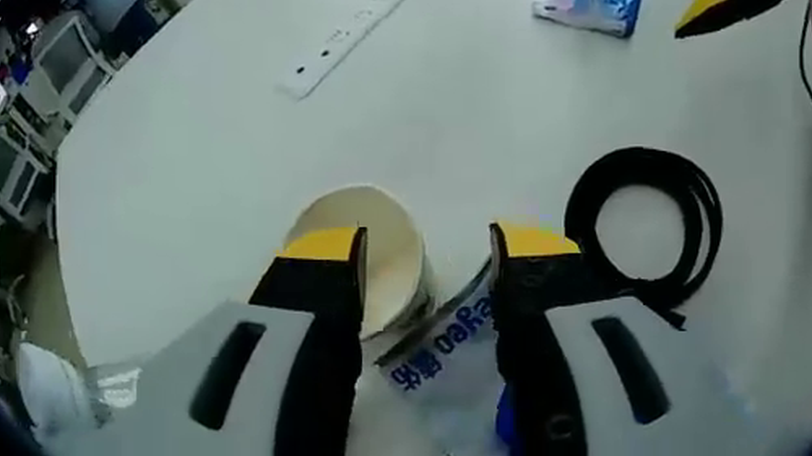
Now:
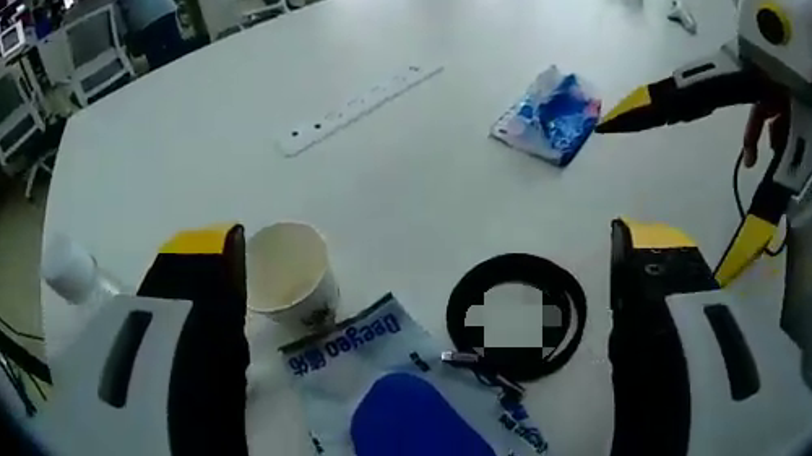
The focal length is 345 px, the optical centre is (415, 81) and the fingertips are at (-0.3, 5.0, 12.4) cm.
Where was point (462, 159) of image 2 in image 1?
[508, 50]
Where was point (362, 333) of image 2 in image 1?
[478, 310]
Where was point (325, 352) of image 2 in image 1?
[436, 351]
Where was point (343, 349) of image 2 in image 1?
[458, 340]
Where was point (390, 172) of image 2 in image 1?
[432, 84]
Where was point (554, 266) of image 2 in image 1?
[669, 156]
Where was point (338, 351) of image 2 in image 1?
[453, 344]
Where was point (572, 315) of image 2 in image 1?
[702, 218]
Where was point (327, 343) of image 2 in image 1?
[435, 338]
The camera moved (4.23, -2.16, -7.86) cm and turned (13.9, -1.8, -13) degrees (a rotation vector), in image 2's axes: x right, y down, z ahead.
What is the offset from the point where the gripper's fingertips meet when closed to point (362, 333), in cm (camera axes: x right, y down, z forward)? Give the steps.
In image 1: (478, 310)
Lens distortion: too large to triangulate
Depth ≈ 19.6 cm
Right of the camera ≈ -3.8 cm
Down from the camera ≈ 18.0 cm
Offset = (right, down, depth) − fingertips = (-3.8, 18.0, 19.6) − (-0.3, 5.0, 12.4) = (-3.5, 13.0, 7.2) cm
Is that point where the fingertips would close? no
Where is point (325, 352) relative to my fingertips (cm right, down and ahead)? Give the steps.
In image 1: (436, 351)
Lens distortion: too large to triangulate
Depth ≈ 18.0 cm
Right of the camera ≈ -6.4 cm
Down from the camera ≈ 19.1 cm
Offset = (right, down, depth) − fingertips = (-6.4, 19.1, 18.0) − (-0.3, 5.0, 12.4) = (-6.1, 14.1, 5.6) cm
Is that point where the fingertips would close? no
